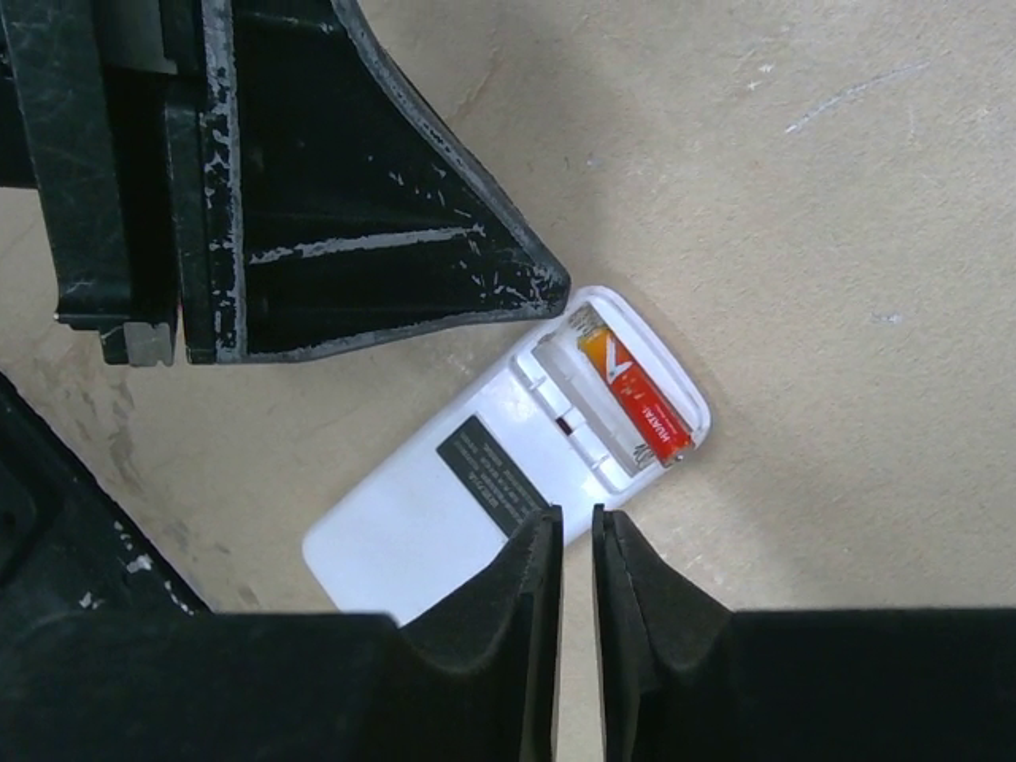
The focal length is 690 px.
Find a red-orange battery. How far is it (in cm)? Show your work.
Location: (642, 400)
Edge pixels: (588, 324), (682, 456)
Span in the image = √((682 − 588)² + (456 − 324)²) = 162 px
True span ≈ 4.4 cm
Distance from the camera = focal length × true span ÷ span in the image = 690 × 4.4 ÷ 162 = 18.7 cm
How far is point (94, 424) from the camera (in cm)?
26.0
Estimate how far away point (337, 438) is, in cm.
23.1
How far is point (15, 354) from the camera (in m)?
0.266
